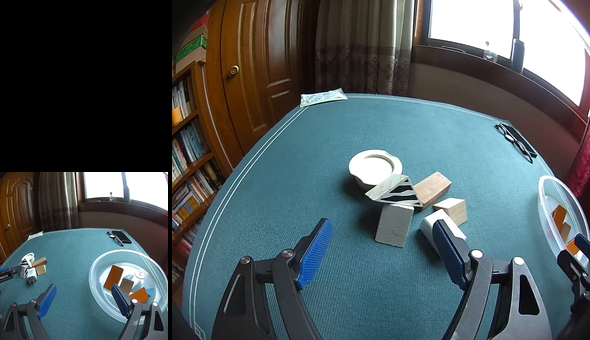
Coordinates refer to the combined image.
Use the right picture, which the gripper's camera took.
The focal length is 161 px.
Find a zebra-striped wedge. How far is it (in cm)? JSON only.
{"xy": [396, 193], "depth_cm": 15.1}
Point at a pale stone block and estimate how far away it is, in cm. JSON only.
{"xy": [394, 228], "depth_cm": 15.0}
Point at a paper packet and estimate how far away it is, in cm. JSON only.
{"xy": [322, 97], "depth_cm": 43.2}
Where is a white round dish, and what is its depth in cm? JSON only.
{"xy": [375, 167], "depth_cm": 20.2}
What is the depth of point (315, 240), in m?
0.09
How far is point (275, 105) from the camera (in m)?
0.82
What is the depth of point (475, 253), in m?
0.07
